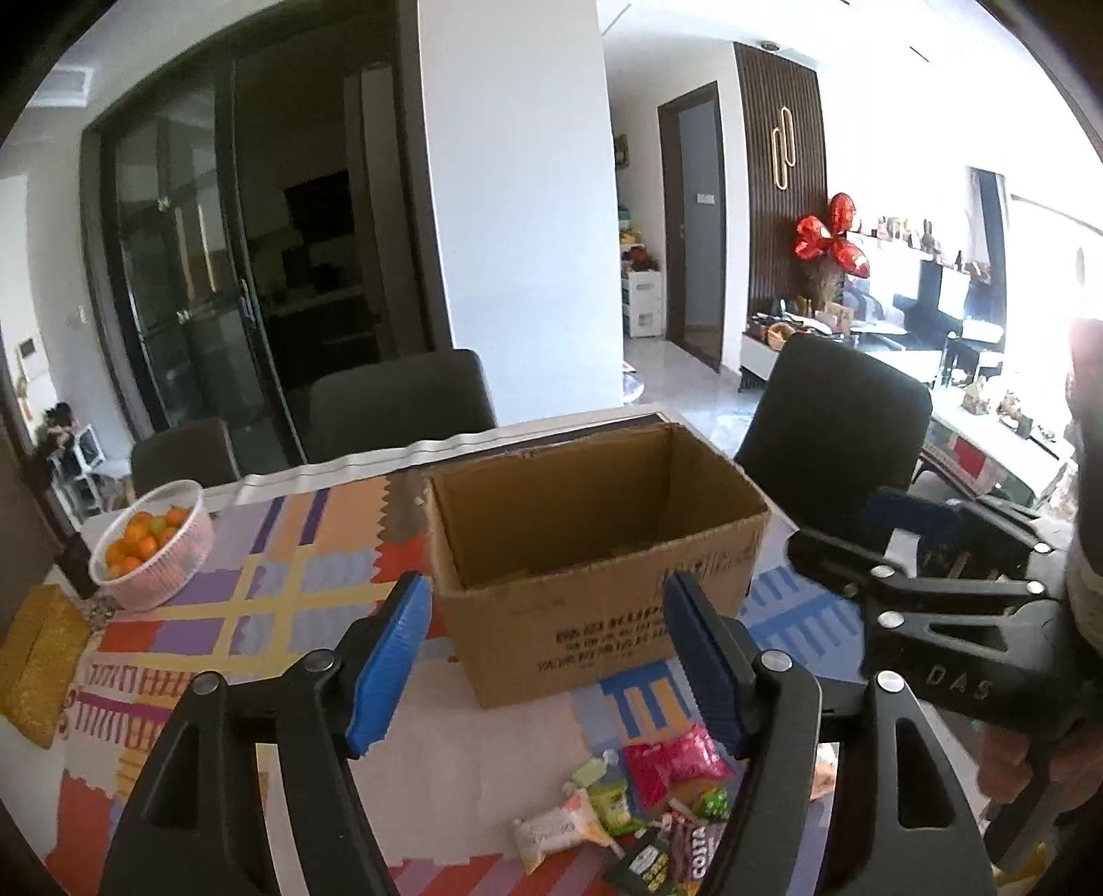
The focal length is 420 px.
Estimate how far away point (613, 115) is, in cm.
310.1
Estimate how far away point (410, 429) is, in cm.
78.9
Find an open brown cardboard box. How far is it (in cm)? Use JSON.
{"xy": [592, 551], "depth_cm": 43.1}
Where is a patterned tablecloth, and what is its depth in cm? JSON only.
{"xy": [275, 592], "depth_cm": 42.4}
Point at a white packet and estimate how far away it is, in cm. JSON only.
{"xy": [558, 831], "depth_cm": 19.8}
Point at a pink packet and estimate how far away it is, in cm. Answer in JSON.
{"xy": [676, 758], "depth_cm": 23.4}
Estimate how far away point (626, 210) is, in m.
3.547
